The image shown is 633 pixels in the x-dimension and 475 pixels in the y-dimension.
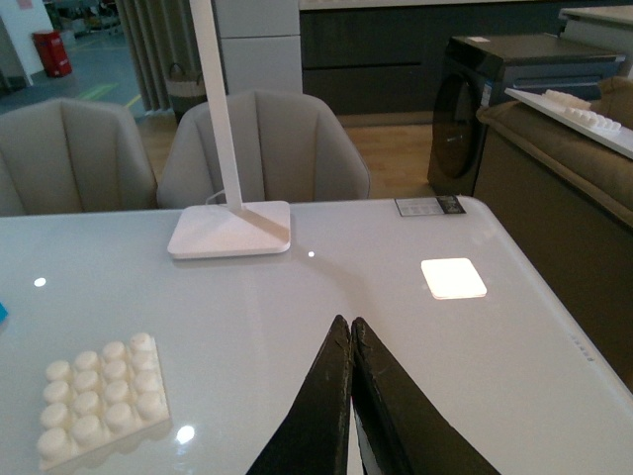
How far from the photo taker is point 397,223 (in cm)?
79.7

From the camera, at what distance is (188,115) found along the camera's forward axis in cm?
95.7

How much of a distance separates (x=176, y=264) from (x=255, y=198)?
15.36 inches

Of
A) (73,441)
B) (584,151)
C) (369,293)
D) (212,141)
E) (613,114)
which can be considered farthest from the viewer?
(613,114)

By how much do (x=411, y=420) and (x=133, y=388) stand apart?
1.624ft

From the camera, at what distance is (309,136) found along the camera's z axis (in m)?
0.997

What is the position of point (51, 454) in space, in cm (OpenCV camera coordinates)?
(-27.3, 22.0, 40.3)

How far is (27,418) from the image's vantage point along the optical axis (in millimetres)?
444

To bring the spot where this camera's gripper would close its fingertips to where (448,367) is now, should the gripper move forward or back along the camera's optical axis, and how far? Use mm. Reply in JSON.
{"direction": "forward", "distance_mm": 409}

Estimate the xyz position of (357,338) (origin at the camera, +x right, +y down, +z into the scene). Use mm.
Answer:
(9, 22, 89)

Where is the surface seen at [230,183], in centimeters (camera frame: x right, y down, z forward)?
(-16.6, -11.3, 76.3)

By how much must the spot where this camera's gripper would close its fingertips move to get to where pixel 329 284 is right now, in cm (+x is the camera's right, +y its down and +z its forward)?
(1.4, 4.7, 54.5)

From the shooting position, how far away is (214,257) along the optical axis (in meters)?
0.712

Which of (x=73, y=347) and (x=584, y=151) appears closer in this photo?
(x=73, y=347)

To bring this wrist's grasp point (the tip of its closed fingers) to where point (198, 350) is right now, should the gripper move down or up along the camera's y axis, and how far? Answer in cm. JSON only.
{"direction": "down", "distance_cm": 12.3}

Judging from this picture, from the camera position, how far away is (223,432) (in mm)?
433

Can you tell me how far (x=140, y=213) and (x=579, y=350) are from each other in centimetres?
82.7

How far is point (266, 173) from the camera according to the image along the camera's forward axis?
103.6 centimetres

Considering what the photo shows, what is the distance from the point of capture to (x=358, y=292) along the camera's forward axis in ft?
2.068

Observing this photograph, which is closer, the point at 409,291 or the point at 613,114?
the point at 409,291

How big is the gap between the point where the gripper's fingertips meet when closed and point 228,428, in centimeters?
40.0

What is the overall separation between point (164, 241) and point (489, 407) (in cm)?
61.0

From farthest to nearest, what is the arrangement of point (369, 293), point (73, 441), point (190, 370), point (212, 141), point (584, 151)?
1. point (584, 151)
2. point (212, 141)
3. point (369, 293)
4. point (190, 370)
5. point (73, 441)

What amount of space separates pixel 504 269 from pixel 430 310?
177 mm

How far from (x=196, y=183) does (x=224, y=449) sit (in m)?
0.648

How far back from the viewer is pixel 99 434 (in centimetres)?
42.6
